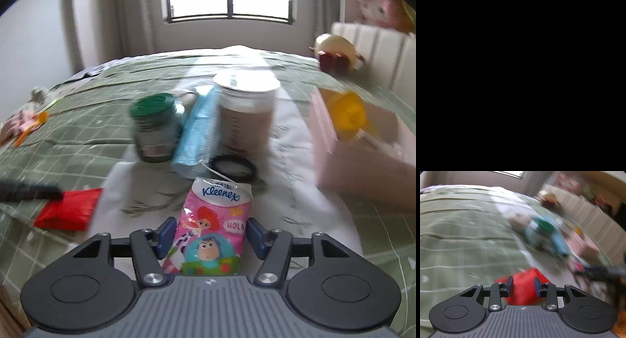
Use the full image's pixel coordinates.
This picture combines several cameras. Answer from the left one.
1. Planning a pinch grasp on the green-lidded jar at x=154, y=127: how wide is it?
6.2 cm
2. How far is the green-lidded jar at x=154, y=127 located from the blue face mask at x=198, y=135?
5.1 cm
3. Please report the distance between the lens and the blue face mask at x=198, y=135.
21.6 cm
4. I'd like to know the distance between the pink box at x=359, y=146 and the white-lidded jar at x=246, y=112.
13.1 cm
